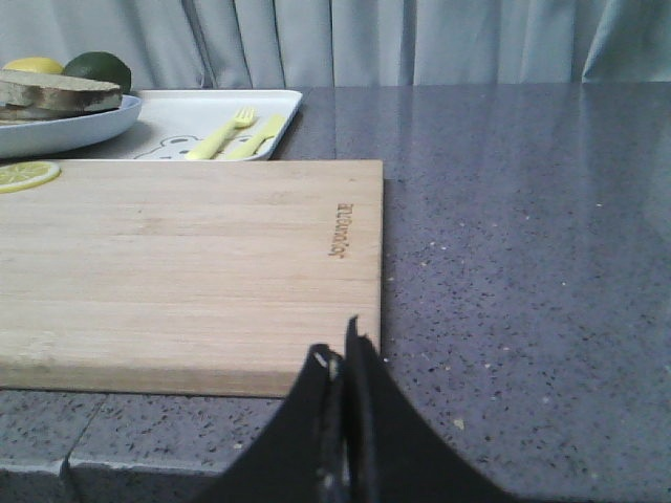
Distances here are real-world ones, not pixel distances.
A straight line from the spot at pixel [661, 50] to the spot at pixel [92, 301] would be 74cm long.
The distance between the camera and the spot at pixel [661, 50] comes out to 68cm.
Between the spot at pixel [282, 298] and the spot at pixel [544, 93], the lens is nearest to the spot at pixel [282, 298].
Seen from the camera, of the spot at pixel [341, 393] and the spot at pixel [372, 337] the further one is the spot at pixel [372, 337].
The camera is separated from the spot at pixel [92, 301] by 25cm.
